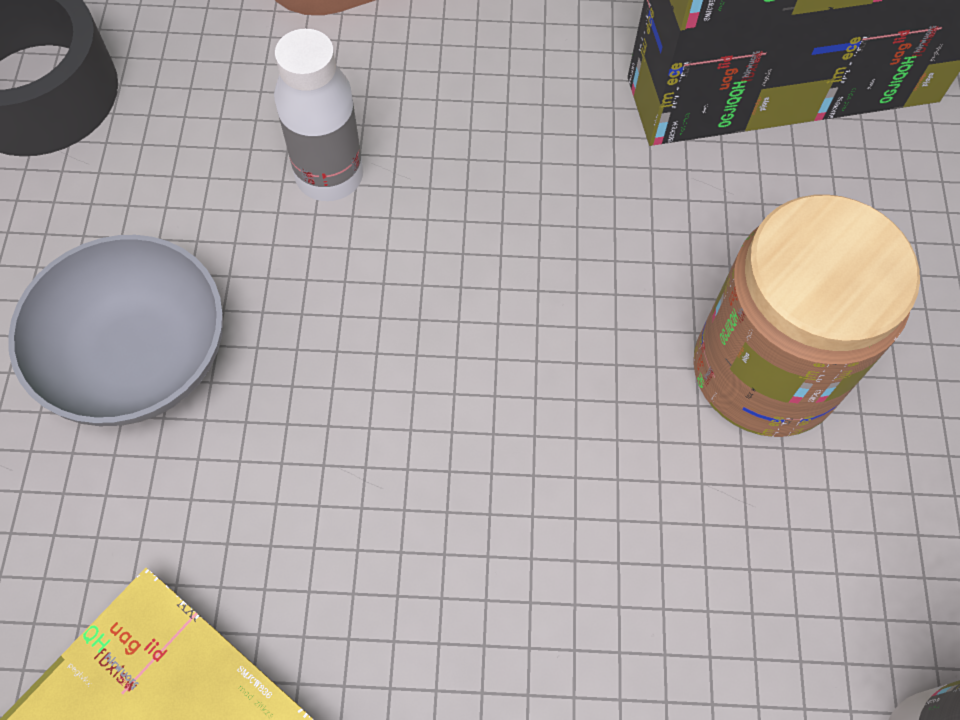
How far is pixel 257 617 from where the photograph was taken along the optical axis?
0.512 m

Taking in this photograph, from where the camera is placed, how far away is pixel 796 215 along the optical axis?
0.475 m

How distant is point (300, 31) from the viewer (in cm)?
53.4

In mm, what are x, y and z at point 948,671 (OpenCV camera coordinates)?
(233, 155, 506)

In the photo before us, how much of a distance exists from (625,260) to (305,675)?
0.293 meters

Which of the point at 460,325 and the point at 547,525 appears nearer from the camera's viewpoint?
the point at 547,525

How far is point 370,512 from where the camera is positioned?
536 millimetres

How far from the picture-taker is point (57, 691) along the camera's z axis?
47.4cm

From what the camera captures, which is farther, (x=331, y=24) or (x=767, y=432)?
(x=331, y=24)

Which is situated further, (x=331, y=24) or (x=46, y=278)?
(x=331, y=24)

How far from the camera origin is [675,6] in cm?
54.6

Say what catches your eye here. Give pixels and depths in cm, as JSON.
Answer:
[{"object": "bowl", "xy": [116, 330], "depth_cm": 57.4}, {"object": "bottle", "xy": [317, 116], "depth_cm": 54.7}]

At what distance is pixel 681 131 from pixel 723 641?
306 millimetres

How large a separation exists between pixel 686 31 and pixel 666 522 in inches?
10.32

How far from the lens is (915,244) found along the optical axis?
61.0 centimetres

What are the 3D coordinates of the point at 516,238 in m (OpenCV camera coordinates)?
(0.022, -0.072, 0.608)

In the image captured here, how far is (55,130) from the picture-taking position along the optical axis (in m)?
0.615

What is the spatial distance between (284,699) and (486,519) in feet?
0.442
